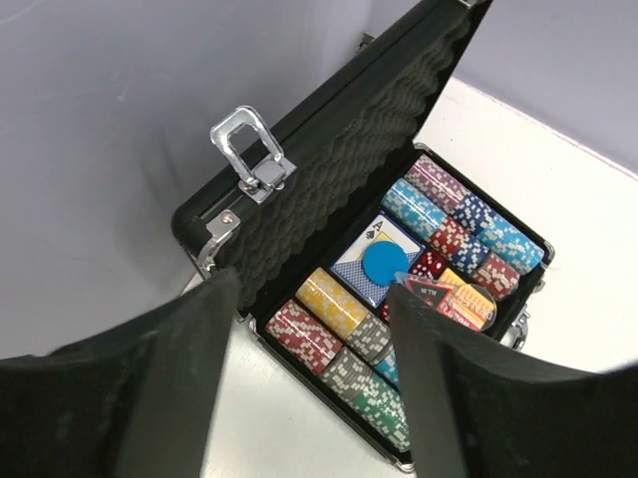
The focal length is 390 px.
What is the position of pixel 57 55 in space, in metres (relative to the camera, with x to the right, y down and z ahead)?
(-0.106, -0.076, 0.155)

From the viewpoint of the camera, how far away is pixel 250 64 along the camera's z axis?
0.301 metres

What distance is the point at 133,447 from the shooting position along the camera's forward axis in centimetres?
7.0

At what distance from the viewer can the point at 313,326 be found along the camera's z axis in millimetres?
373

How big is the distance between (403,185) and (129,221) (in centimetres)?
28.1

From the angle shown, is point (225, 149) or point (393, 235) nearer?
point (225, 149)

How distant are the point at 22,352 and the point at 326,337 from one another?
232mm

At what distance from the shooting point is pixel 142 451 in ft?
0.241

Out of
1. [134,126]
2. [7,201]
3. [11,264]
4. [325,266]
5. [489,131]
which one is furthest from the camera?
[489,131]

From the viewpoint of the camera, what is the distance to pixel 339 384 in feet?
1.176

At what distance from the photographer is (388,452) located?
354 millimetres

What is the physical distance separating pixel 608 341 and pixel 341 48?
485mm

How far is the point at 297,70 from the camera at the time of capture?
397 mm

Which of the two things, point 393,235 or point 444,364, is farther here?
point 393,235

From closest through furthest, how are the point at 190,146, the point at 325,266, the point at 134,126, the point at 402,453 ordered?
the point at 134,126
the point at 190,146
the point at 402,453
the point at 325,266

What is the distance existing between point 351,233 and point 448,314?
133 mm

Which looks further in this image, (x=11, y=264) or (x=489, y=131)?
(x=489, y=131)

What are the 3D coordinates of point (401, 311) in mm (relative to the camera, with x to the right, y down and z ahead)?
(25, 21, 123)

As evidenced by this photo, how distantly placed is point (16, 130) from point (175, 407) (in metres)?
0.141

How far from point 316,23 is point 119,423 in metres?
0.399

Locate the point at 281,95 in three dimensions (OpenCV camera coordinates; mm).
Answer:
(-40, -150, 392)

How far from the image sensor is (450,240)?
421 mm

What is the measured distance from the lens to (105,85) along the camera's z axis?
18.3 cm
